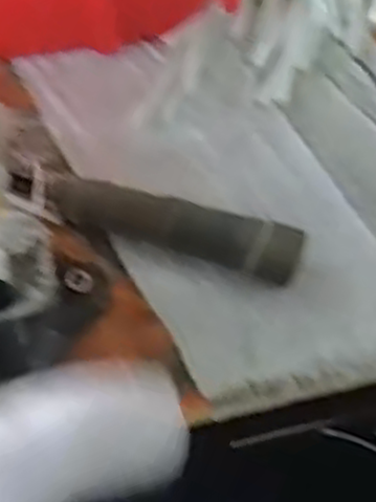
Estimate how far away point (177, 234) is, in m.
0.383
